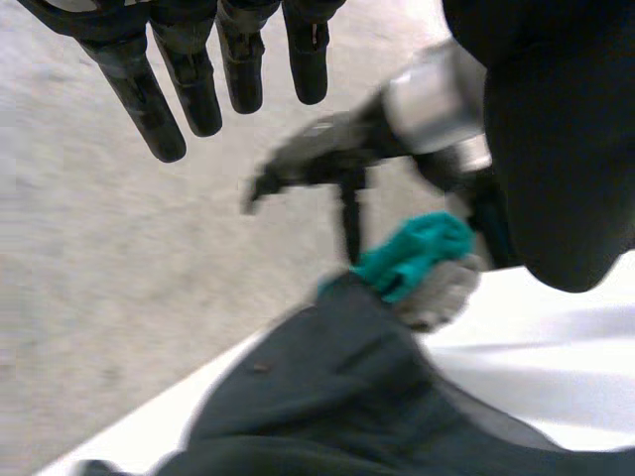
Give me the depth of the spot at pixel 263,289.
Approx. 866 millimeters.
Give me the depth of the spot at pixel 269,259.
Approx. 897 millimeters.
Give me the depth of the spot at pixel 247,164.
Approx. 908 millimeters.
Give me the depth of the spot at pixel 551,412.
Approx. 279 millimeters.
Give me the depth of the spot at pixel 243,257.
Approx. 846 millimeters.
